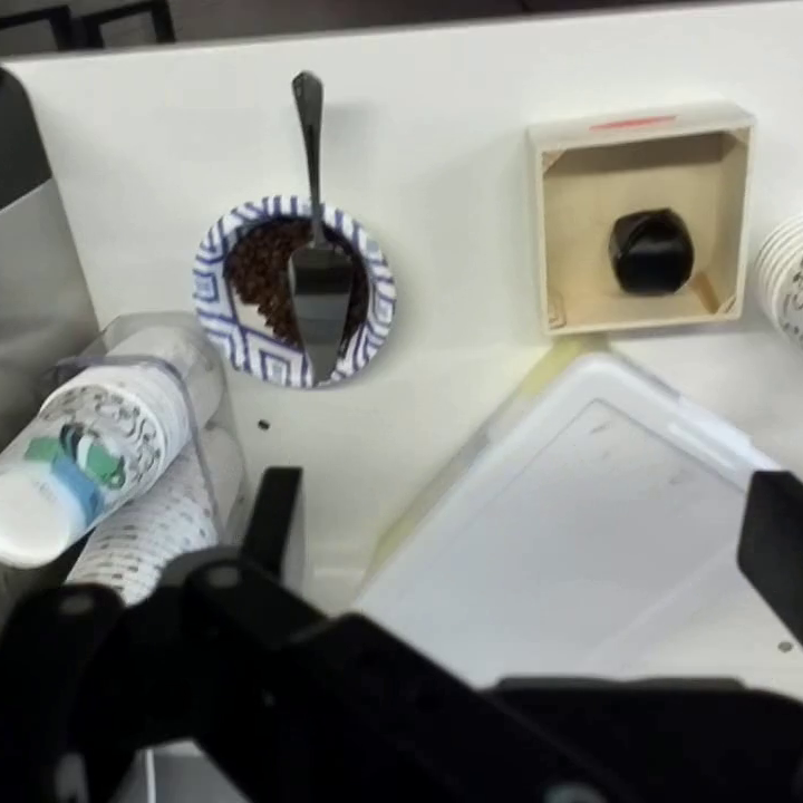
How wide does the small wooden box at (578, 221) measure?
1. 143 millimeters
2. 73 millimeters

1. 143 millimeters

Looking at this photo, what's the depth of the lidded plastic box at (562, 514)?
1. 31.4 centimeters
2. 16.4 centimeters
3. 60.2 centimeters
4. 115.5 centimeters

3. 60.2 centimeters

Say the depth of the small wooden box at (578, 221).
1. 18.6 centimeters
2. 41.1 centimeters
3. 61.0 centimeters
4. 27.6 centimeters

3. 61.0 centimeters

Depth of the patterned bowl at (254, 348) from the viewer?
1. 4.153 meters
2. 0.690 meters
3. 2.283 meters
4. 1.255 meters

2. 0.690 meters

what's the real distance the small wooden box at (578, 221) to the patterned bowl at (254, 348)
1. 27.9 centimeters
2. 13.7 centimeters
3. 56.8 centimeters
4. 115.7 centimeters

1. 27.9 centimeters

